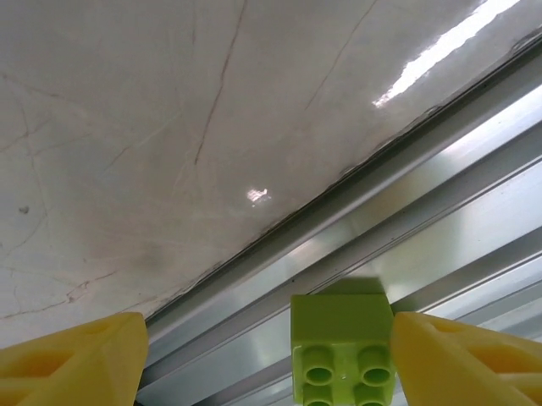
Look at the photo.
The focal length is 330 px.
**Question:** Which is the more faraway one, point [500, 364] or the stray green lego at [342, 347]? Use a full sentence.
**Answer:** In this photo, of point [500, 364] and the stray green lego at [342, 347], the more distant one is the stray green lego at [342, 347].

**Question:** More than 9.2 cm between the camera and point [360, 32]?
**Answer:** No.

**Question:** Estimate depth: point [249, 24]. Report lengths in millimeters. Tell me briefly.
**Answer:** Along the camera's viewing axis, point [249, 24] is 72 mm out.

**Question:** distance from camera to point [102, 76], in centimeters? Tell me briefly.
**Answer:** The depth of point [102, 76] is 8.0 cm.

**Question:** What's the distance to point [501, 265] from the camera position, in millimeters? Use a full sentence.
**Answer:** Seen from the camera, point [501, 265] lies at a depth of 99 mm.

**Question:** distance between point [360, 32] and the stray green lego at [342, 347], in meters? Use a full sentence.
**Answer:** In the real scene, point [360, 32] and the stray green lego at [342, 347] are separated by 0.082 m, point to point.

